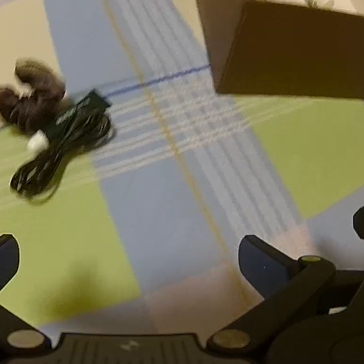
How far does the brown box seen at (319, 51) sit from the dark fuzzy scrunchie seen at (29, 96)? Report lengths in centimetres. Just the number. 25.0
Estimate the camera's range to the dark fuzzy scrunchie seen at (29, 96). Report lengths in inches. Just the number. 10.5
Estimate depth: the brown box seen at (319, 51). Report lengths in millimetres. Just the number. 271
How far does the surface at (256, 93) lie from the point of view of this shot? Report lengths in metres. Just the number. 0.324
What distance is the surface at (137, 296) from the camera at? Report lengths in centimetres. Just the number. 24.5
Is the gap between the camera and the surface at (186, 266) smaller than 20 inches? yes
